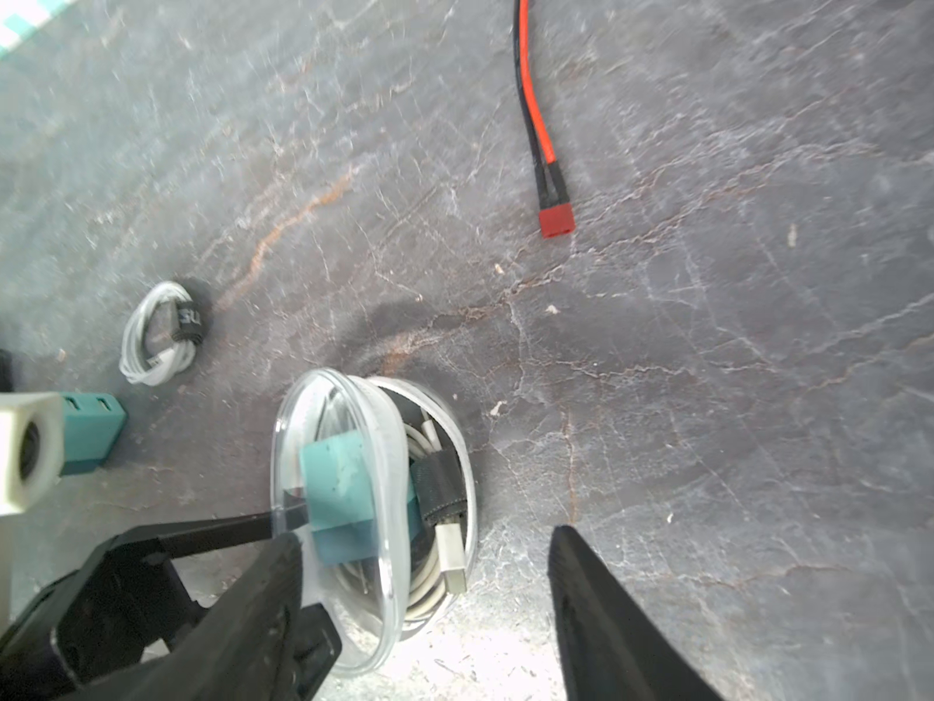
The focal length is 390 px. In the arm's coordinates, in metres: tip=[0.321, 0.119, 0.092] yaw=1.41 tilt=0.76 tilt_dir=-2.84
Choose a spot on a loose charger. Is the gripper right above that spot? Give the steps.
Loose charger: at (90, 434)
Going straight down, the gripper lands at: (495, 503)
Error right in the picture ≈ -0.257 m
Error up in the picture ≈ 0.023 m
Picture right, in the arm's axes = (cos(yaw), sin(yaw)) = (cos(1.41), sin(1.41)) = (0.160, 0.987)
Picture up, in the arm's axes = (-sin(yaw), cos(yaw)) = (-0.987, 0.160)
Move = error right * picture right + error up * picture up = -0.257 * (0.160, 0.987) + 0.023 * (-0.987, 0.160) = (-0.064, -0.250) m
Target = tip + move = (0.321, 0.119) + (-0.064, -0.250) = (0.257, -0.131) m
Length of the move = sqrt((-0.064)^2 + (-0.250)^2) = 0.258 m
Lined up (within 0.02 m)? 0.258 >= 0.02, so no
